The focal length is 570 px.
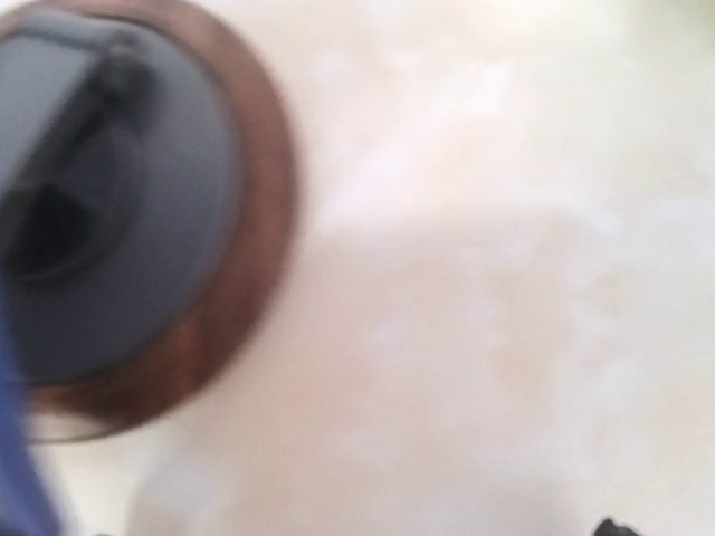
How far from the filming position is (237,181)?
0.353 ft

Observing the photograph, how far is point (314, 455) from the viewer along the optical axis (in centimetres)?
10.2

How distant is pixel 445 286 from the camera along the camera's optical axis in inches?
4.22

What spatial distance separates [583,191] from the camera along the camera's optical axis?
4.38 inches

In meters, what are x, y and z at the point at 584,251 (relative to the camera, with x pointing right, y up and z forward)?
(0.047, 0.003, 0.109)

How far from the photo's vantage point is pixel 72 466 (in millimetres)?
99

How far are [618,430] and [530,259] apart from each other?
0.126ft

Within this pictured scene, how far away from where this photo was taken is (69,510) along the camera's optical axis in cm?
9.8

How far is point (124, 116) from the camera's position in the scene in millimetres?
105

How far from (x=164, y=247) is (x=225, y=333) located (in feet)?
0.064

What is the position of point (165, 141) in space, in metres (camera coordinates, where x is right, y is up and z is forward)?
(-0.036, 0.025, 0.106)

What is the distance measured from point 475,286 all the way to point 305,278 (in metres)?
0.032

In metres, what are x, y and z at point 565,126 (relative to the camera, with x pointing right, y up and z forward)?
(0.045, 0.030, 0.113)

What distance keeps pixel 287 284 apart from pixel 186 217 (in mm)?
23

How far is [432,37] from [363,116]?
0.95 inches

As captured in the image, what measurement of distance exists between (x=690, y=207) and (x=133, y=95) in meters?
0.118

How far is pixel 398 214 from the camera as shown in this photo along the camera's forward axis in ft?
0.358

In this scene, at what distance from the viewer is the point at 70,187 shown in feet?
0.324
